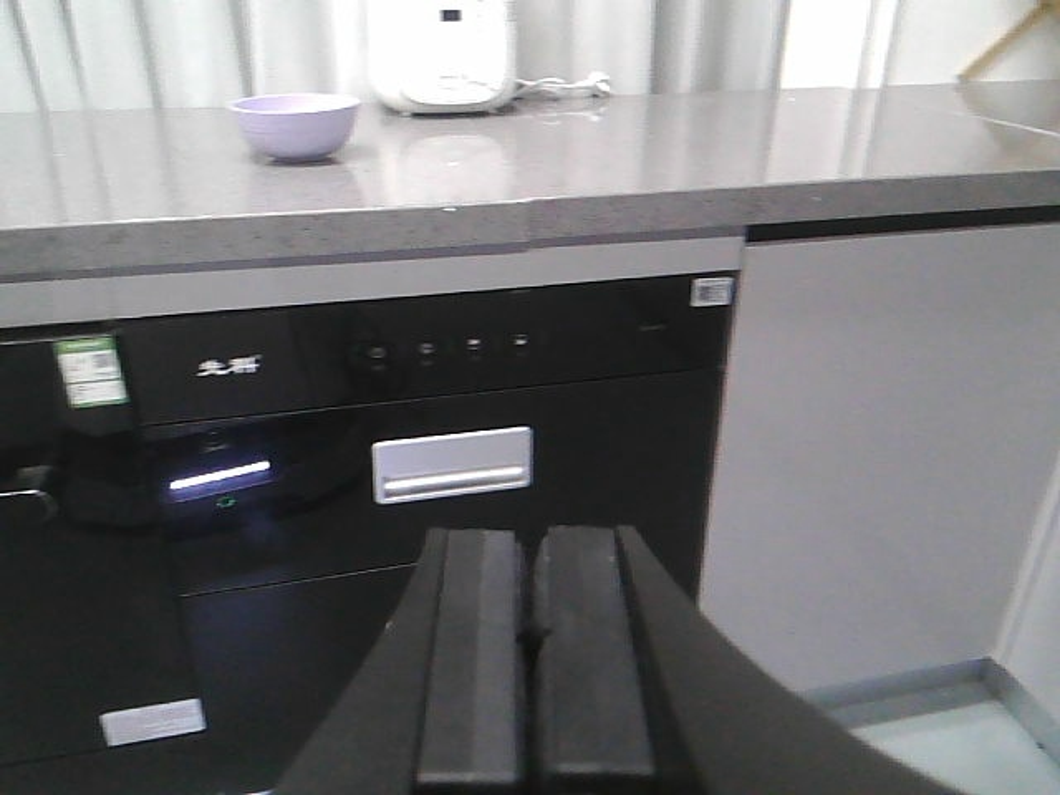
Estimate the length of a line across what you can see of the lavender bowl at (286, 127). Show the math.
Physical span ≈ 11.3 cm
Opposite edges: (239, 127), (351, 127)
Span in the image = 351 − 239 = 112 px
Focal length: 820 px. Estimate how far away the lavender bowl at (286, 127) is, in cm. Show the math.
Depth = focal length × physical span ÷ span in the image = 820 × 11.3 ÷ 112 = 82.7 cm
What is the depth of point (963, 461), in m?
1.023
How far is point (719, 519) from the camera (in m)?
0.977
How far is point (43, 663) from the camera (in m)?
0.864
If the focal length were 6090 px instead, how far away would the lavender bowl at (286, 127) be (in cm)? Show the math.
Depth = focal length × physical span ÷ span in the image = 6090 × 11.3 ÷ 112 = 614.4 cm
